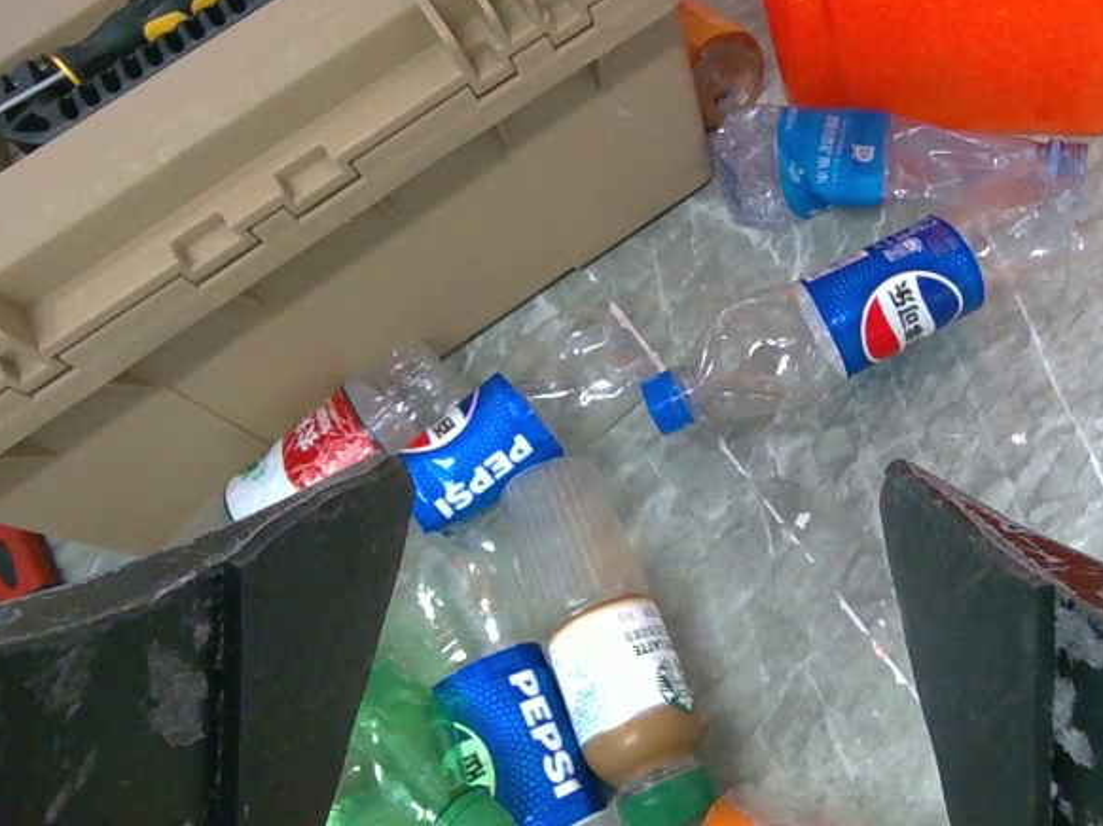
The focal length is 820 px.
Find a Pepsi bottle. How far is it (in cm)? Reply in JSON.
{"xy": [831, 323], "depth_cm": 38.6}
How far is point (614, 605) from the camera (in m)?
0.357
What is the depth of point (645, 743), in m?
0.331
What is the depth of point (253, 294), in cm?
37.5
